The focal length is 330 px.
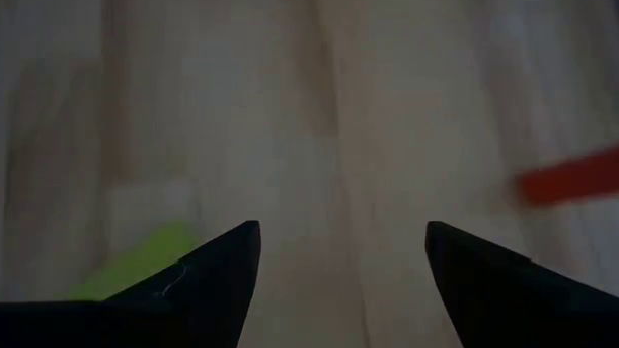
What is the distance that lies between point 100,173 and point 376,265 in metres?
0.165

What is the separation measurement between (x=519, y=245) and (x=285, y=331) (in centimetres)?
15.6

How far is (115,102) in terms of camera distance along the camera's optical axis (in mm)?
195

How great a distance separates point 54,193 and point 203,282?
0.164m

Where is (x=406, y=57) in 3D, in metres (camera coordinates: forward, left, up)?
(0.229, -0.068, 0.082)

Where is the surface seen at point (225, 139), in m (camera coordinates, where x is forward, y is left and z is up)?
(0.198, 0.050, 0.021)

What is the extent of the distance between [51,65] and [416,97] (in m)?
0.228

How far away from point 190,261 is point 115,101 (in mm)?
162

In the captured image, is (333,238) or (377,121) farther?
(377,121)

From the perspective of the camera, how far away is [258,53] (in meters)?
0.214

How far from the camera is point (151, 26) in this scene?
0.686 feet

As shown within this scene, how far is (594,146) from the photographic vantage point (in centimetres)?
23.2

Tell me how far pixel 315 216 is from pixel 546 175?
144 millimetres

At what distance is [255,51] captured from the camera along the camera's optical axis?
0.215 m

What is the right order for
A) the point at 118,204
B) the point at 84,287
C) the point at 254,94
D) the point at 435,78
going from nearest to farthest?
the point at 84,287
the point at 118,204
the point at 254,94
the point at 435,78

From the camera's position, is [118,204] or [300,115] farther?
[300,115]

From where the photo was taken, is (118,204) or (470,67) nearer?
(118,204)

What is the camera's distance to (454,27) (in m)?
0.240

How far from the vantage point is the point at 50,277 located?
0.169 meters

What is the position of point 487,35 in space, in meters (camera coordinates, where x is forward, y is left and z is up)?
(0.243, -0.134, 0.104)

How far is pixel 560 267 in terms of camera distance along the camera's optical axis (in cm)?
20.7

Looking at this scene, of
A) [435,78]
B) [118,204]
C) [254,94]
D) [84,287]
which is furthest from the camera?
[435,78]

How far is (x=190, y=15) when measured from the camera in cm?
21.5
